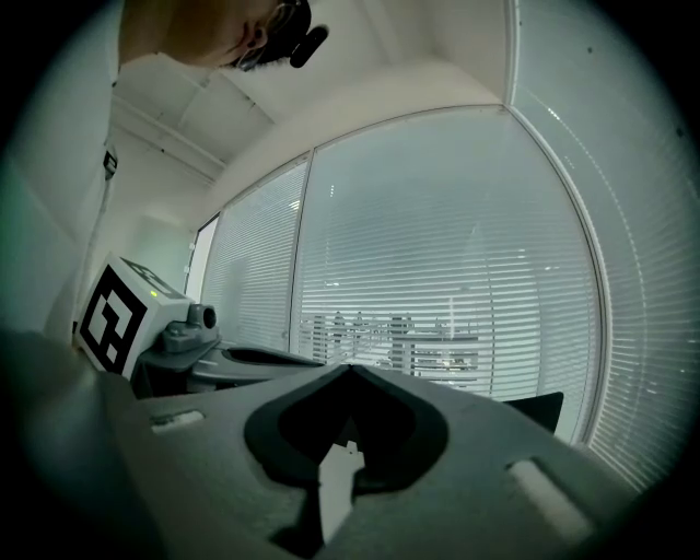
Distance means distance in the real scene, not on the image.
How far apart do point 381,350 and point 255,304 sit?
25.76 inches

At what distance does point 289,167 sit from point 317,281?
2.736 feet

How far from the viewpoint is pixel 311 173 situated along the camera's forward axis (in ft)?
2.64

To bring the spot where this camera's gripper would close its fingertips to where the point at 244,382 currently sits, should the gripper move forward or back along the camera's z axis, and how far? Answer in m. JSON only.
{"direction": "back", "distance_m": 0.031}

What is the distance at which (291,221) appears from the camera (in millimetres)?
774

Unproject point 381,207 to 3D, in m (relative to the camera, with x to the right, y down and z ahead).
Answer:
(0.110, -0.267, 0.583)

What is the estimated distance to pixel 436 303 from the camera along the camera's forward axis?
17.50 inches

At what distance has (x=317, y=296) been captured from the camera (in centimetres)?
61.7

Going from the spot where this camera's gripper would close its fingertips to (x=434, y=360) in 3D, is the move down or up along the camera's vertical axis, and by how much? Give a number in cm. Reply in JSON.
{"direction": "down", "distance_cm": 18.1}

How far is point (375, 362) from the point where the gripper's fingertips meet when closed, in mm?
435

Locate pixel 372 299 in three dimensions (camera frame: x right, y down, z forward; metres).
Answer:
(0.067, 0.067, 0.528)

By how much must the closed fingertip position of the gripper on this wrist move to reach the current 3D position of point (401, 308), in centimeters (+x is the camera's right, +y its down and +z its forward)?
(15.9, 3.9, 37.7)

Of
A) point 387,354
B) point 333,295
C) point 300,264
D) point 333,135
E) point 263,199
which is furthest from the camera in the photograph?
point 263,199

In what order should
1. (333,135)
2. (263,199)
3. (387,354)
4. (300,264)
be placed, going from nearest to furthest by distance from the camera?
(387,354) < (300,264) < (333,135) < (263,199)

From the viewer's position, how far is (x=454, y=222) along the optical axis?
0.46 metres

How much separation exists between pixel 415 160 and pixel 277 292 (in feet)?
2.71

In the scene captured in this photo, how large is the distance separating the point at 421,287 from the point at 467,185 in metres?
0.40

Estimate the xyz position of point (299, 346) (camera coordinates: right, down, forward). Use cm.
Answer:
(-20.7, 26.7, 60.7)

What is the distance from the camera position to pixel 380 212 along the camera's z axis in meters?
0.58

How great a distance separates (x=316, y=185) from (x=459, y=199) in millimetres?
648

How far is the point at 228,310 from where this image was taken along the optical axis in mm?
880

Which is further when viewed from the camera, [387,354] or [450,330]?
[387,354]

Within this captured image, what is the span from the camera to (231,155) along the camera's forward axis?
1.64 meters

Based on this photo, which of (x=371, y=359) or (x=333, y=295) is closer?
(x=371, y=359)

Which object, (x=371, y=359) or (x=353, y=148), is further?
(x=353, y=148)

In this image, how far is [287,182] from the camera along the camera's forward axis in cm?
88.6

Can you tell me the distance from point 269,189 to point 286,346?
0.97 metres
